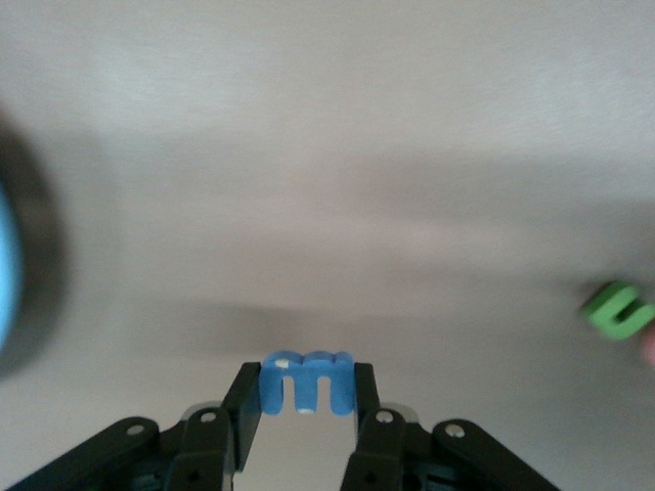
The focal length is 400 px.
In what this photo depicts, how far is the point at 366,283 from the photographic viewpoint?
0.20 meters

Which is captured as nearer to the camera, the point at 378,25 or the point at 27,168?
the point at 378,25

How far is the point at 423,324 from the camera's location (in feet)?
0.69

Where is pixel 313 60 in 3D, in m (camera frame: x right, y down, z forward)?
(-0.008, -0.085, 0.178)

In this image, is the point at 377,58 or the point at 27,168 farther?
the point at 27,168

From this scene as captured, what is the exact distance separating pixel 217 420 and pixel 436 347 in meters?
0.13

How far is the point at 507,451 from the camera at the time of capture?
100mm

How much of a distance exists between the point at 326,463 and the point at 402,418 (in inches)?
5.79

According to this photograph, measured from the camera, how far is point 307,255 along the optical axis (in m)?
0.20

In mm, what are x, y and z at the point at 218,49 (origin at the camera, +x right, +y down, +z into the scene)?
(-51, -91, 178)

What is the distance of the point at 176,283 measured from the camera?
0.690ft

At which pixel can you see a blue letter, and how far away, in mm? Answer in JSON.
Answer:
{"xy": [308, 382], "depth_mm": 147}

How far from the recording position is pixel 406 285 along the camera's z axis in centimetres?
20.5

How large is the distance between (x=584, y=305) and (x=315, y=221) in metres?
0.14

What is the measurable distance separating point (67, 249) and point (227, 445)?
16.2cm

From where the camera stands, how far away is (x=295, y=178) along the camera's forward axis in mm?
192

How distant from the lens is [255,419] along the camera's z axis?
0.492 feet

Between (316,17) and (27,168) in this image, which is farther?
(27,168)
